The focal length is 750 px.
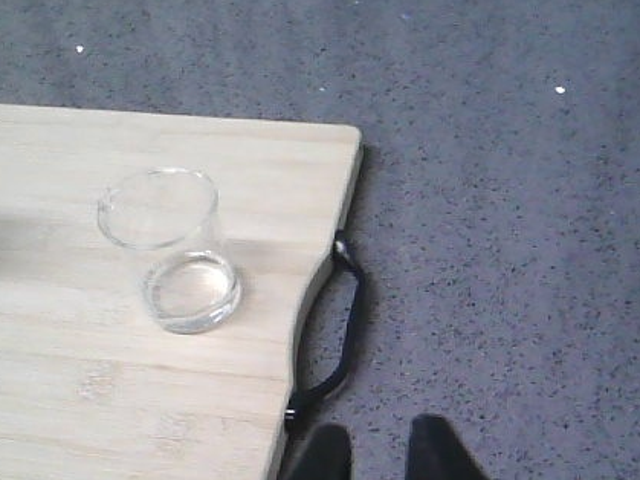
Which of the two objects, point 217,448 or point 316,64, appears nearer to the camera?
point 217,448

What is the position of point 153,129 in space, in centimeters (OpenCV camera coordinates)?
(-9.8, -6.5, 45.7)

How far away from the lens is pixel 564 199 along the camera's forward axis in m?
0.40

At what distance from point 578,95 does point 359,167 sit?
151 millimetres

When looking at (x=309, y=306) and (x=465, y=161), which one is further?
(x=465, y=161)

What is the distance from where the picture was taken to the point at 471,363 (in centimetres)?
33.5

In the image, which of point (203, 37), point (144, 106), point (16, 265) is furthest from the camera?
point (203, 37)

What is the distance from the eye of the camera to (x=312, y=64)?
1.697 ft

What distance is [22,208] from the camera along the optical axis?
0.42m

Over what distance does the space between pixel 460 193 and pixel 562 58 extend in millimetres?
149

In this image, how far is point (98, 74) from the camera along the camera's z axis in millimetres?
534

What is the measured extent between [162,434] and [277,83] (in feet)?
0.89

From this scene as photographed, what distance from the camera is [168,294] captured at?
0.35 metres

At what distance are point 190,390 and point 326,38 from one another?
0.994ft

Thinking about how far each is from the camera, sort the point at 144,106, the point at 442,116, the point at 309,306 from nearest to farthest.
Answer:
the point at 309,306, the point at 442,116, the point at 144,106

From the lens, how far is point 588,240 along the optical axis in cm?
37.8

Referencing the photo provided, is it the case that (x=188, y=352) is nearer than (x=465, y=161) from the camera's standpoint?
Yes

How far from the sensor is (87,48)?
0.56 metres

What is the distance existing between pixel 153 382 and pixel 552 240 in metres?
0.21

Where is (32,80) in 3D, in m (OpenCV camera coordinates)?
(-0.193, -0.108, 0.536)

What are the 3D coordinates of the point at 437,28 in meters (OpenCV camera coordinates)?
(0.084, -0.150, 0.533)

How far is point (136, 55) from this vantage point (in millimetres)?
545

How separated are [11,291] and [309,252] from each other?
0.474 ft
